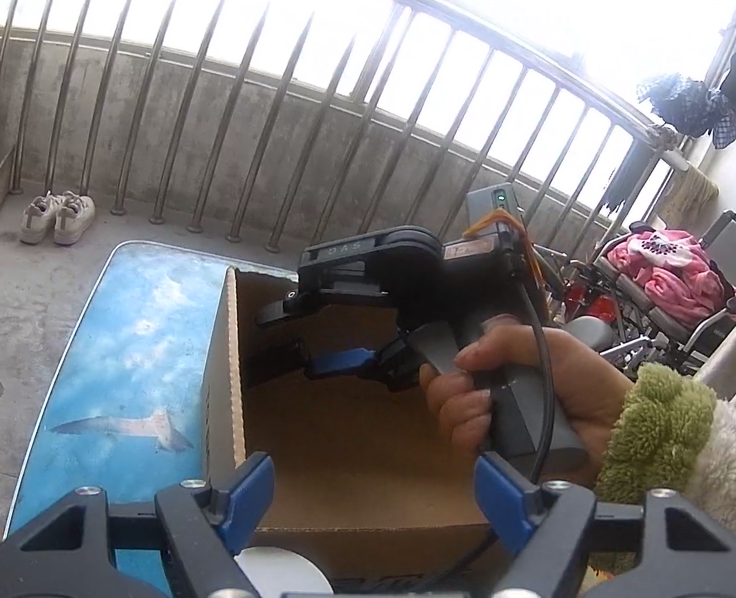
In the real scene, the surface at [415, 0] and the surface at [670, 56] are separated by 1201 mm, point to point.
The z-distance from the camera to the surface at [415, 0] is 1354 mm.
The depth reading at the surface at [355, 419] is 433 mm.
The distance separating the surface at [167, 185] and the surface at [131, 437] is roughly 1498 mm.
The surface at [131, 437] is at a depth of 315 mm.
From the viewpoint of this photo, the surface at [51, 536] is 68 mm away.
